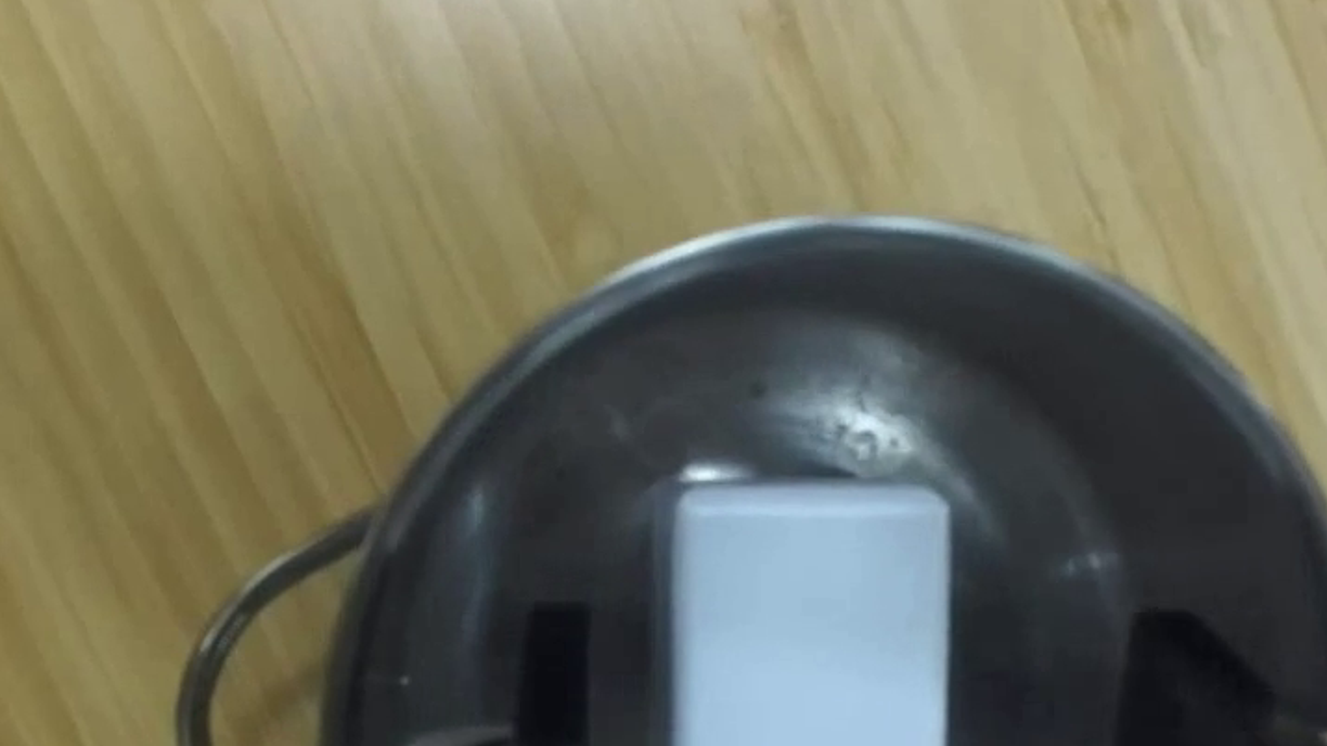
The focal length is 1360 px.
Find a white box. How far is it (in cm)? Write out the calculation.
Location: (808, 676)
Opposite edges: (670, 720), (947, 720)
Size in pixels = 947 - 670 = 277 px
Real size ~ 3.3 cm
Distance = focal length * real size / size in pixels = 1360 * 3.3 / 277 = 16.2 cm
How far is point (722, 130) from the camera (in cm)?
19.8
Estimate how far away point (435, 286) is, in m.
0.198
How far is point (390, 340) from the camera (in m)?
0.198
